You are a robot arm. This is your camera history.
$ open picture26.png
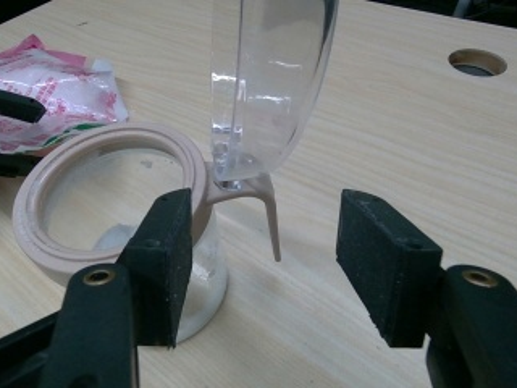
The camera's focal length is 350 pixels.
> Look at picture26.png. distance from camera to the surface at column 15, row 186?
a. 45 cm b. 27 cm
b
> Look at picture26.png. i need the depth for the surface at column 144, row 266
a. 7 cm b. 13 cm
a
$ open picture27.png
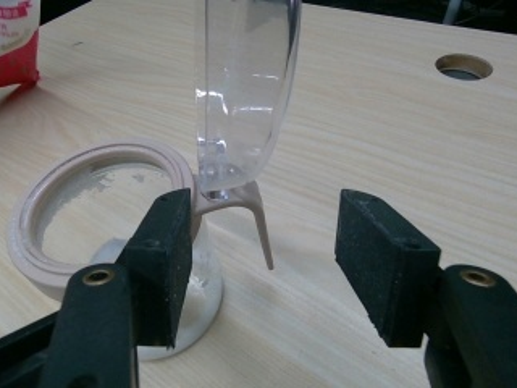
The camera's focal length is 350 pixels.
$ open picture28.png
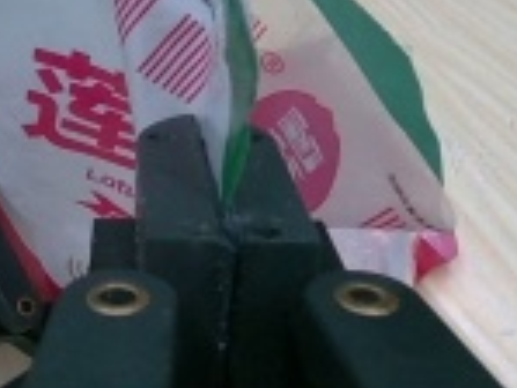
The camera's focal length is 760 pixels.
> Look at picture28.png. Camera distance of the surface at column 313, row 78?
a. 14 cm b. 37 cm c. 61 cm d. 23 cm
a
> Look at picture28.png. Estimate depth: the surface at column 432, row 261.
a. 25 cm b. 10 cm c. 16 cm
a
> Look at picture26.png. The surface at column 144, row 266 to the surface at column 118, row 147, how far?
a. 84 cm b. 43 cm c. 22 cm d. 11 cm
d
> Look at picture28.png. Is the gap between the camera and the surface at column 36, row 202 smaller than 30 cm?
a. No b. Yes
b
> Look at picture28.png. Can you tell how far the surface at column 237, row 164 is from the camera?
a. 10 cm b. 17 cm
a
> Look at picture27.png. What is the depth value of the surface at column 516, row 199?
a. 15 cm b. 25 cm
b
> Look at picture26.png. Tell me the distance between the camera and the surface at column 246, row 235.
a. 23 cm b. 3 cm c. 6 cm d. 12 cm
a
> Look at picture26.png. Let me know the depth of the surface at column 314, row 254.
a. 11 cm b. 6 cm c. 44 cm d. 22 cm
d
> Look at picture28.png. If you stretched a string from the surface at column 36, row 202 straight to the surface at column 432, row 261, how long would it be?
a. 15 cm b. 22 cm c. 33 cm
a
